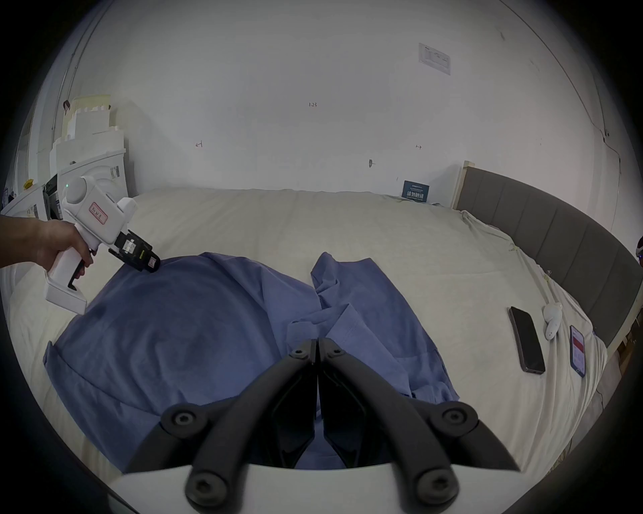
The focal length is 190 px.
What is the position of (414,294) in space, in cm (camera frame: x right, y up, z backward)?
(15.9, -6.4, -29.9)

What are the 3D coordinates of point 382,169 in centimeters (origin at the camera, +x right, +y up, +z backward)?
(33.7, 48.7, -95.4)

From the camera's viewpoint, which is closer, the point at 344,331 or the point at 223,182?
the point at 344,331

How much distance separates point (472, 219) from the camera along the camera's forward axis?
69.9 cm

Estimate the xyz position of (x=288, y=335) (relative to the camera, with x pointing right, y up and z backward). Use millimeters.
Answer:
(-36, -84, -194)

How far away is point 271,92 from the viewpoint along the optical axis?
2.343ft

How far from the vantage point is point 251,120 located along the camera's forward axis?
0.787 meters

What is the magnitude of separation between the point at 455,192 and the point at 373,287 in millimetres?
1125

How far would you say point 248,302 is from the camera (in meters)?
0.228

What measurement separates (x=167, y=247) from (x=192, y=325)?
0.259m

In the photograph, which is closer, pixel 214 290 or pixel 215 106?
pixel 214 290

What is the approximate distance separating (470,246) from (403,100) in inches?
33.79

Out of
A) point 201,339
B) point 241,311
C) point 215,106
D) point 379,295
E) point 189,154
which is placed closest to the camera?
point 201,339

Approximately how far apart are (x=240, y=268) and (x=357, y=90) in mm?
1039

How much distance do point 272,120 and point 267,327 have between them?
100.4 centimetres

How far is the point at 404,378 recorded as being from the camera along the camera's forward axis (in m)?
0.164

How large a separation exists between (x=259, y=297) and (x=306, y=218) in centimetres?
35.9

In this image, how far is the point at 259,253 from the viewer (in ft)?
1.185

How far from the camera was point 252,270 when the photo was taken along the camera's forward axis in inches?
9.87

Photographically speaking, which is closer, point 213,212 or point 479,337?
point 479,337

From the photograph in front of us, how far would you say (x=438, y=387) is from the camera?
6.00 inches

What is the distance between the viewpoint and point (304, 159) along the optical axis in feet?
3.006

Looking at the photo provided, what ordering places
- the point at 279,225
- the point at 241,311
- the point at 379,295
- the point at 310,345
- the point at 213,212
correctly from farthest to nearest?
the point at 213,212 → the point at 279,225 → the point at 379,295 → the point at 241,311 → the point at 310,345
